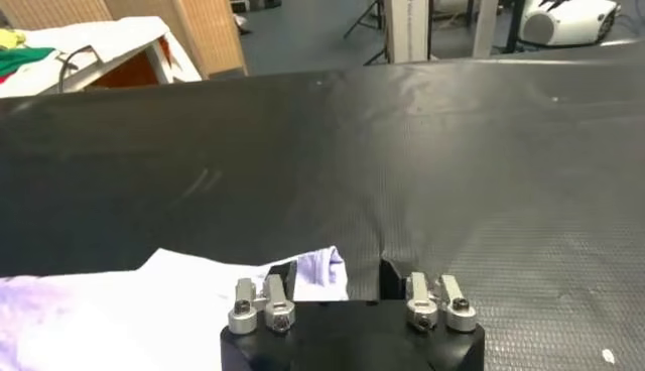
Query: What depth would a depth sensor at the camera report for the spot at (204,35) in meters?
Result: The spot at (204,35) sits about 2.397 meters away.
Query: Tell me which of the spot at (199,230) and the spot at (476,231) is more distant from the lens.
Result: Farther: the spot at (199,230)
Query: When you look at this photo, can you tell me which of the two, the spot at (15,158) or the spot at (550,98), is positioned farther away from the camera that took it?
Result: The spot at (15,158).
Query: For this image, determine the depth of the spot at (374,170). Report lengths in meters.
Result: The depth is 0.310 meters.
